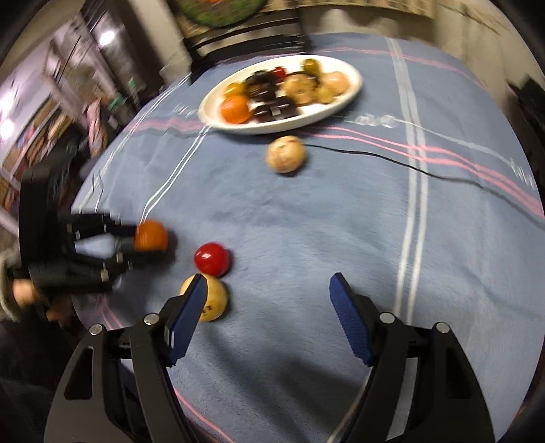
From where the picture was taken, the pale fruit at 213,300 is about 15.1 centimetres away.
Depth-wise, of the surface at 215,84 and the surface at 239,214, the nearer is the surface at 239,214.
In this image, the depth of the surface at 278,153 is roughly 20.4 centimetres.
